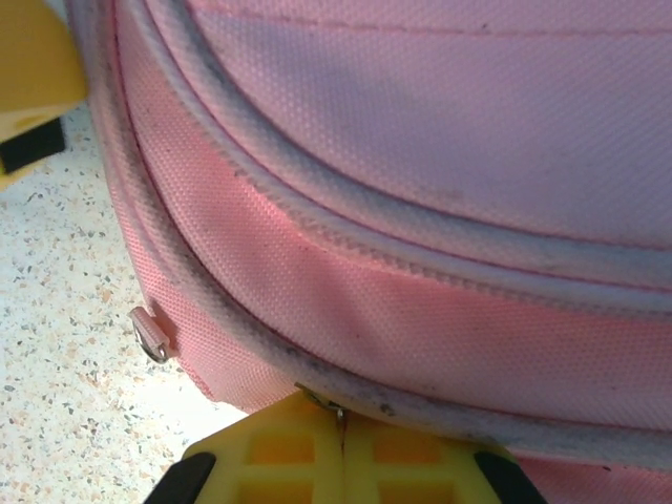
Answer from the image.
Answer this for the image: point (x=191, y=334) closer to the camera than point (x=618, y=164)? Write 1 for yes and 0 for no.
0
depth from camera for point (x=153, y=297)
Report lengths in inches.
Its depth is about 3.4 inches.
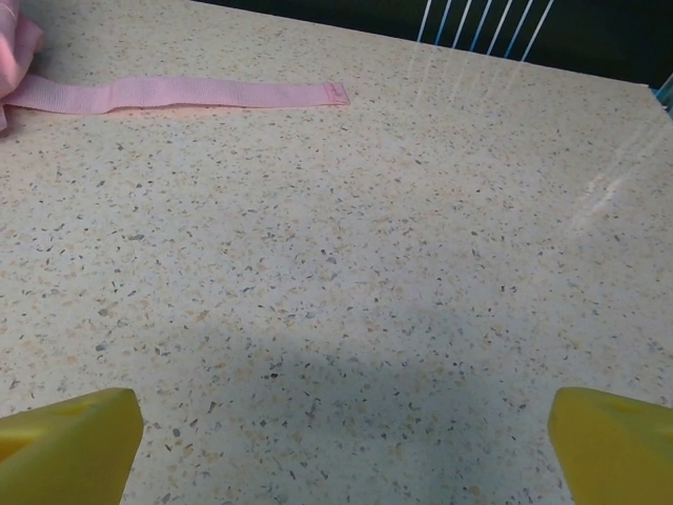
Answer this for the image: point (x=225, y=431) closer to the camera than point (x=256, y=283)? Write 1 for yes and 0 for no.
1
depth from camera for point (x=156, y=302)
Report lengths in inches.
Its depth is about 7.5 inches.
